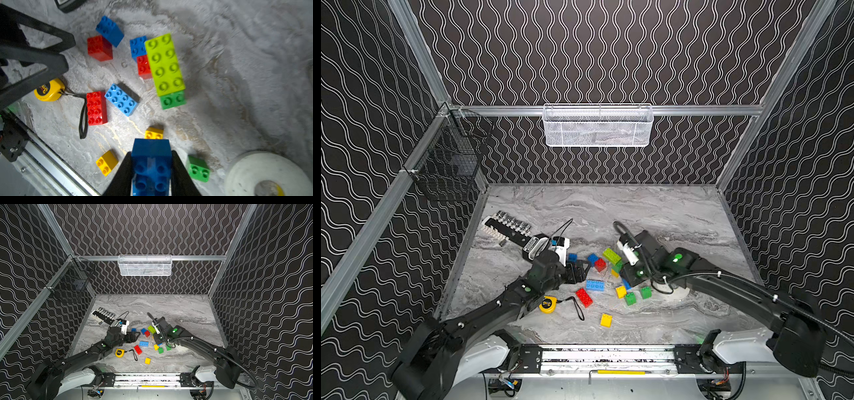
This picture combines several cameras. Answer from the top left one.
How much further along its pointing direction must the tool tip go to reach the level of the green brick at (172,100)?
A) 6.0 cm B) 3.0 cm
A
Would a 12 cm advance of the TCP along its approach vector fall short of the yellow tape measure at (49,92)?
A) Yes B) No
A
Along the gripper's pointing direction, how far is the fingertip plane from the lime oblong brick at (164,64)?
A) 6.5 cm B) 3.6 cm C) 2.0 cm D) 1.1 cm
A
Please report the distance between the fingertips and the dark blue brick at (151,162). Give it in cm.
1.3 cm
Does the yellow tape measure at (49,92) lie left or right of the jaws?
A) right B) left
B
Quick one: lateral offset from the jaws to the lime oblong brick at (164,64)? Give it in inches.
right: 0.5 in
